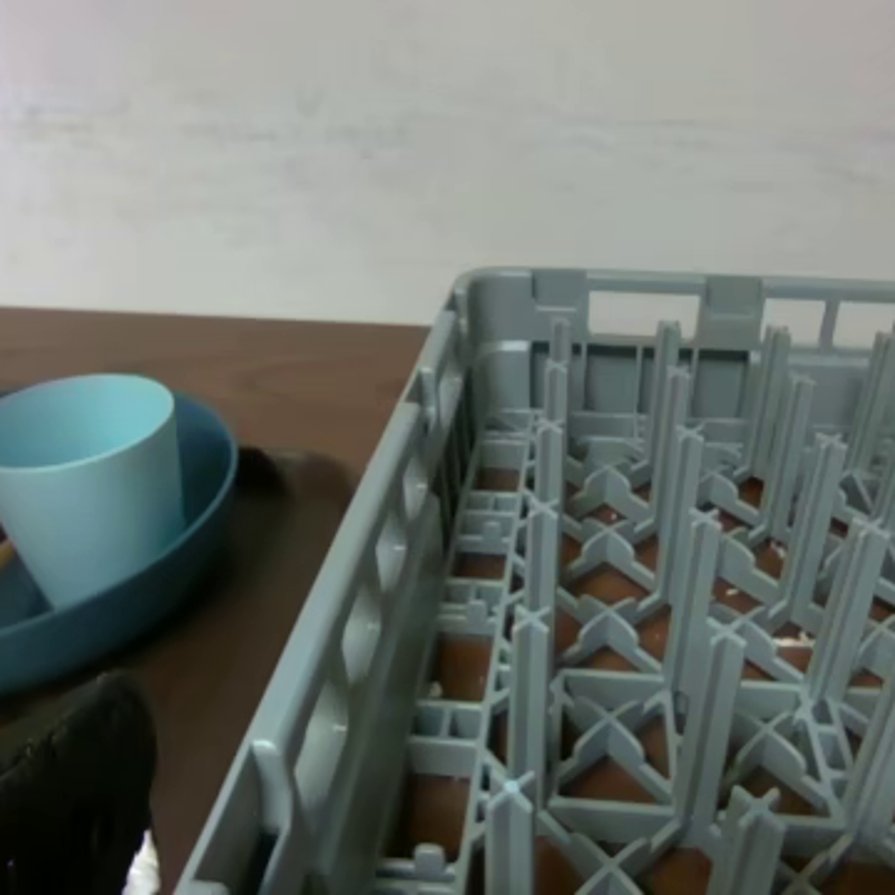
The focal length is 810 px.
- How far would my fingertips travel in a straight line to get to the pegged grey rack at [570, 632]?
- approx. 238 millimetres
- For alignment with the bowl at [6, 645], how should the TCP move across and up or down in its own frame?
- 181 millimetres left, 107 millimetres down
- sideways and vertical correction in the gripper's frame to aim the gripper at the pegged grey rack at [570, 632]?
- 16 millimetres right, 135 millimetres down
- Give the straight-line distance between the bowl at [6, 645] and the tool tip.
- approx. 258 millimetres
